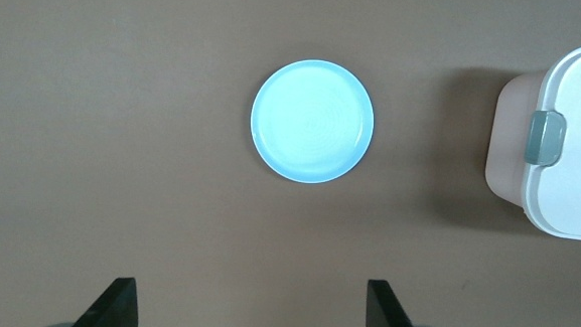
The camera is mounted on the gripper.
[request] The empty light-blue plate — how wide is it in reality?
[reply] 18.8 cm.
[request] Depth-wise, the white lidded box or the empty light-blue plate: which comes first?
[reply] The white lidded box.
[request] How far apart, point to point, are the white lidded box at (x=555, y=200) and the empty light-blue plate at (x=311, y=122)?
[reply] 33.2 cm.
